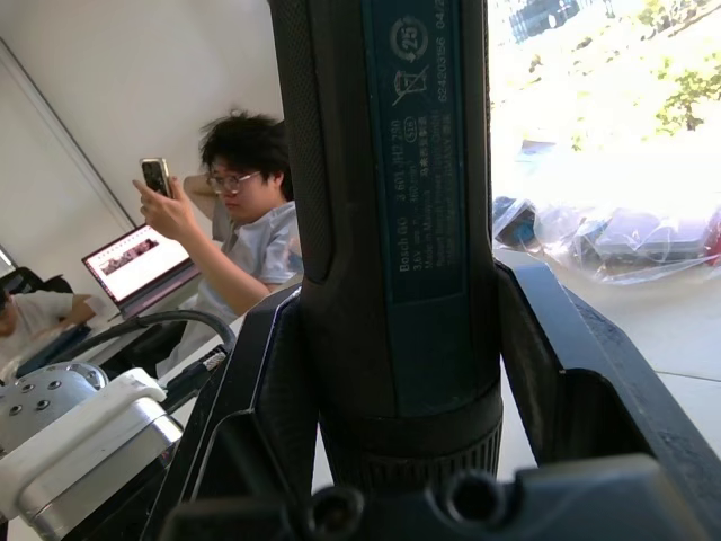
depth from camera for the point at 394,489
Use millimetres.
81

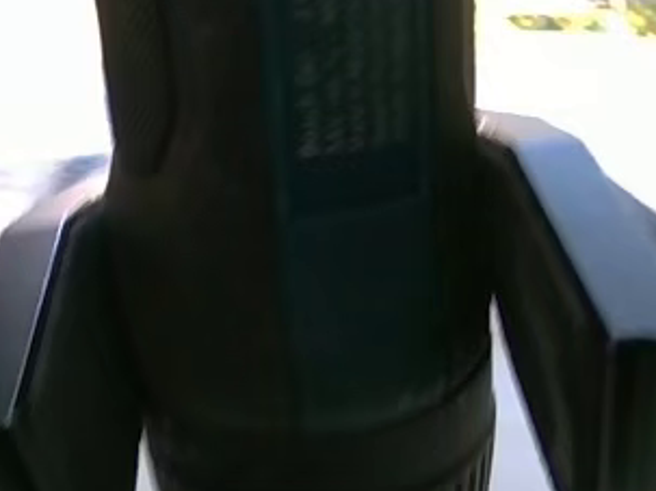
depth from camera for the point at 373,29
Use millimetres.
65

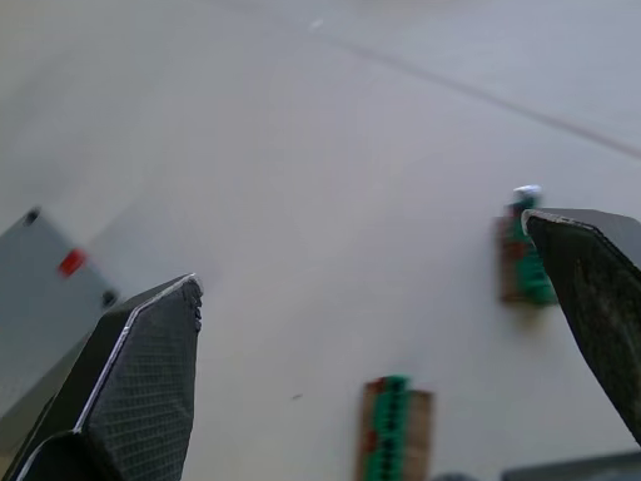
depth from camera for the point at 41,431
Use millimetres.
61

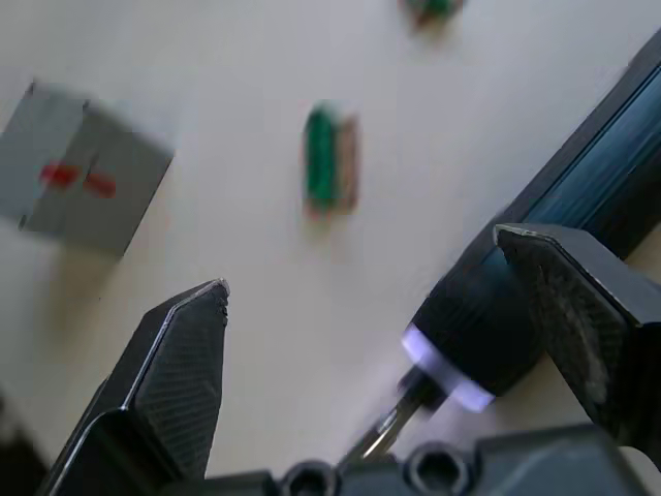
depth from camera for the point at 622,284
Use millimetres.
66

